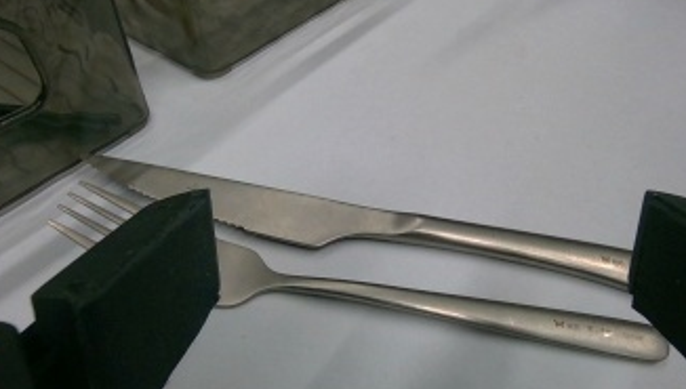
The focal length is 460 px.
<question>For this photo, is the steel fork at column 411, row 303 or the spot at pixel column 613, row 146 closer to the camera?</question>
<answer>the steel fork at column 411, row 303</answer>
<question>Checking: how far is the steel knife at column 358, row 221 from my camera right now? A rough figure will do.</question>
<answer>about 17 centimetres</answer>
<question>Give me the range from the camera to the spot at pixel column 613, row 32. A rough figure will do.</question>
<answer>about 28 centimetres</answer>
